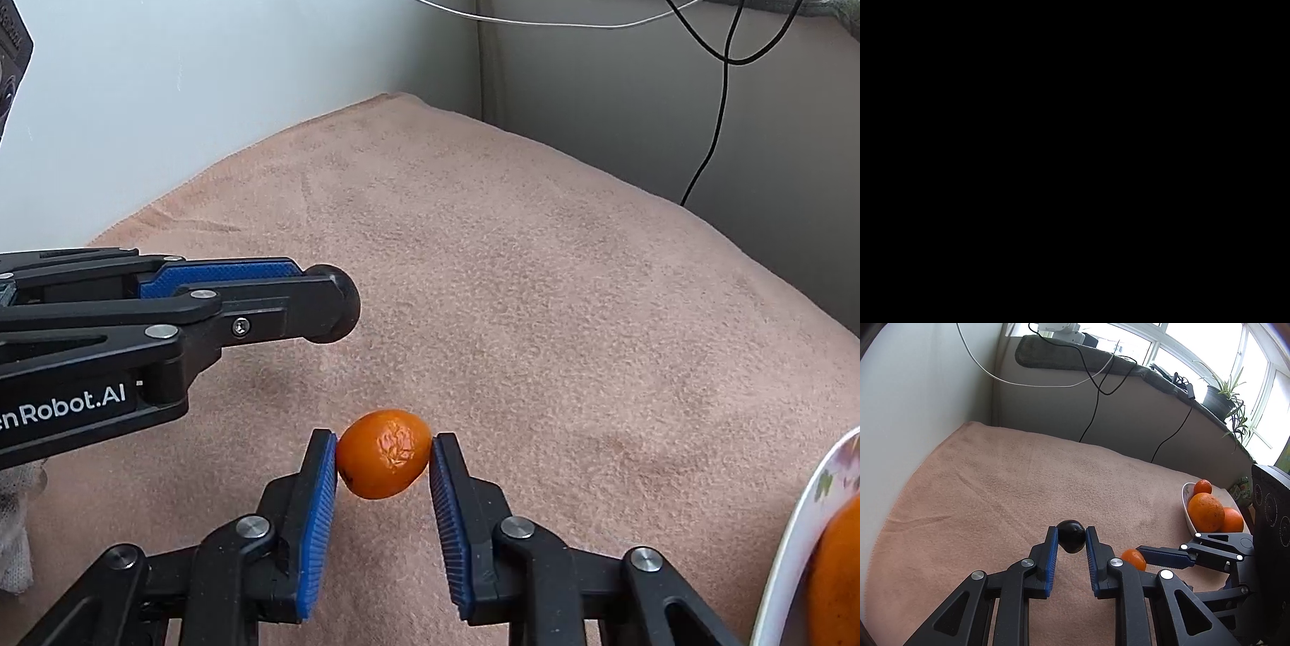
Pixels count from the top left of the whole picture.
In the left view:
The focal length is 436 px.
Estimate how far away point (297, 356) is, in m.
0.186
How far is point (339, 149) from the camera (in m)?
0.298
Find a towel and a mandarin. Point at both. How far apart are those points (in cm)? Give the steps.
Towel: pixel (516, 312), depth: about 18.2 cm
Mandarin: pixel (384, 455), depth: about 11.3 cm
Offset in the image plane: about 7.2 cm
Depth offset = 18.2 - 11.3 = 6.9 cm
Total distance = sqrt(offset in the image plane^2 + depth offset^2) = sqrt(7.2^2 + 6.9^2) = 10.0 cm
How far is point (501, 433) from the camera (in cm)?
15.0
